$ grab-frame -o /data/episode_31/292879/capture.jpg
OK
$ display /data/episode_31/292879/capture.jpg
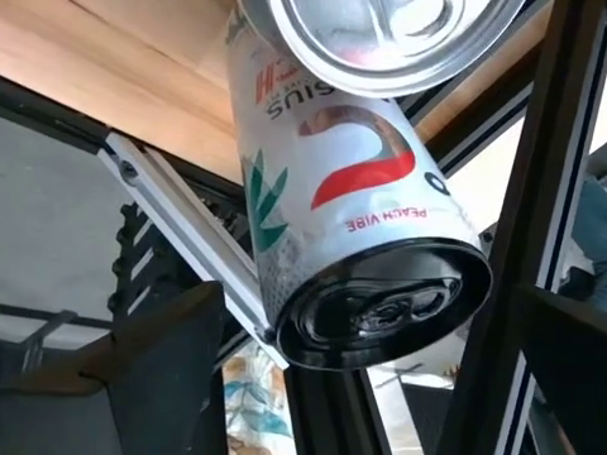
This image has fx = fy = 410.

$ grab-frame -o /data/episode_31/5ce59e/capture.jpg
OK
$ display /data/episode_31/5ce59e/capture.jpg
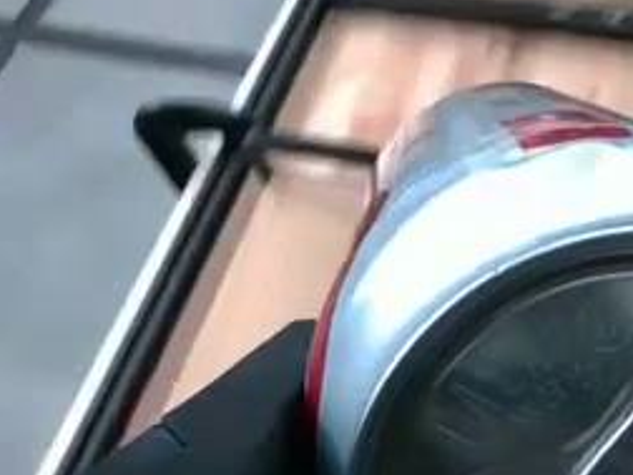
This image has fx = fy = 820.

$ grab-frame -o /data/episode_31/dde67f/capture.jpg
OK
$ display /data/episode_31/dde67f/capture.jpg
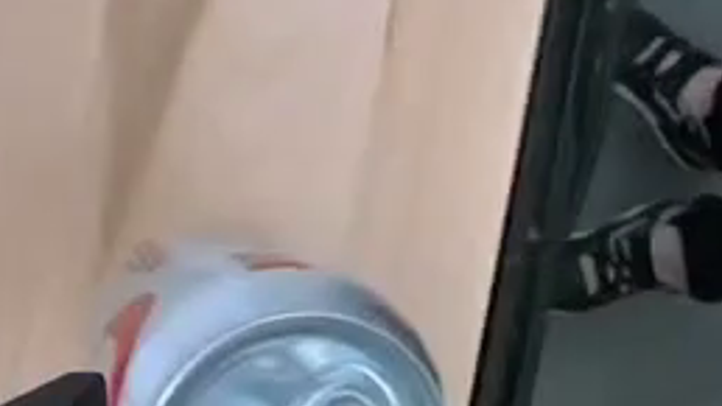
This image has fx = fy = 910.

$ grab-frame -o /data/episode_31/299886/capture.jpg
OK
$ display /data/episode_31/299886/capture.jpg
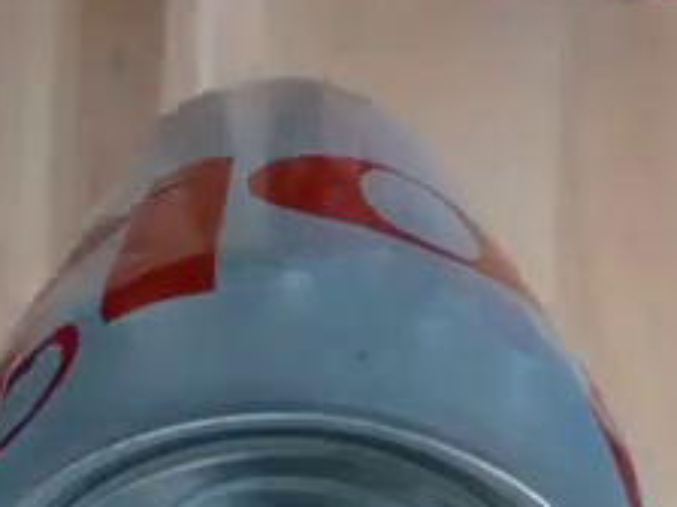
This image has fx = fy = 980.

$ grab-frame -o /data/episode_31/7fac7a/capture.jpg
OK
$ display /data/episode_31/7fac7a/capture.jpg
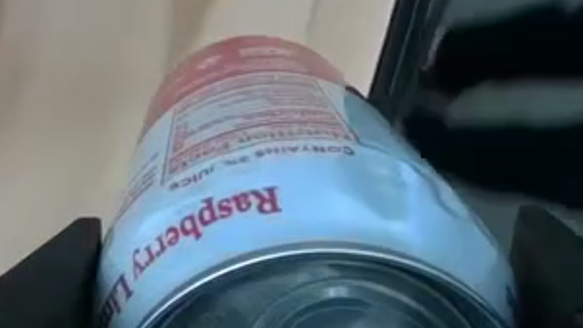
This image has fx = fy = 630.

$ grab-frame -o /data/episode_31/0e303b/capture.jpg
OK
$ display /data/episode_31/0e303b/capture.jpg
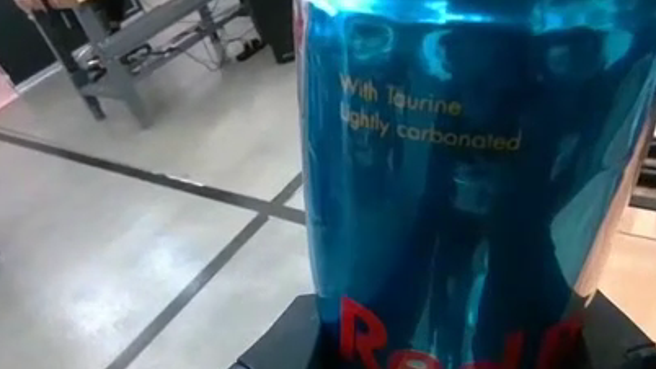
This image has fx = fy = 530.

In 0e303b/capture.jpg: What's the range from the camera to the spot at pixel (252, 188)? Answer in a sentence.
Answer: The depth is 245.2 cm.
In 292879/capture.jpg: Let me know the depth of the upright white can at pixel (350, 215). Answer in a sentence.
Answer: It's about 8.8 cm away.
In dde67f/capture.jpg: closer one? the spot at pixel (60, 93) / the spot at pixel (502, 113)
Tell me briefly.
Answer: The spot at pixel (60, 93), by the look of it.
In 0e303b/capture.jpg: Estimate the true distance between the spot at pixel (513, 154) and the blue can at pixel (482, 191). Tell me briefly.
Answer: Somewhere around 0.6 cm.
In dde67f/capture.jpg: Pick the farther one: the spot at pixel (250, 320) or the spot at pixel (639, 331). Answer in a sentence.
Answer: The spot at pixel (639, 331) is more distant.
